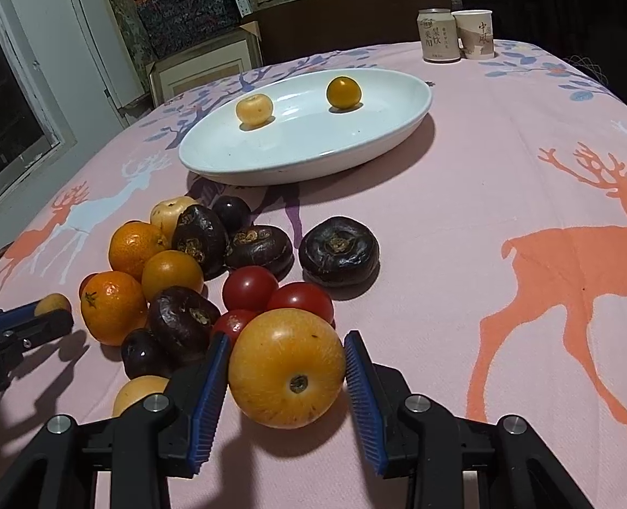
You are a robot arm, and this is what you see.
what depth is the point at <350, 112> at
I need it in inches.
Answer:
About 13 in from the camera.
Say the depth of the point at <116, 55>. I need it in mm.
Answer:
Depth: 1274 mm.
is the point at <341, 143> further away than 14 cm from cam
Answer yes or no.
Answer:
yes
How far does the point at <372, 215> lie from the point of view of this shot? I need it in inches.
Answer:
9 in.
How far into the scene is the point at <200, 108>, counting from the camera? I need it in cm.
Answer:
55 cm from the camera.
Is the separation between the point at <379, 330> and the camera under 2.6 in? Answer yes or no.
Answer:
no
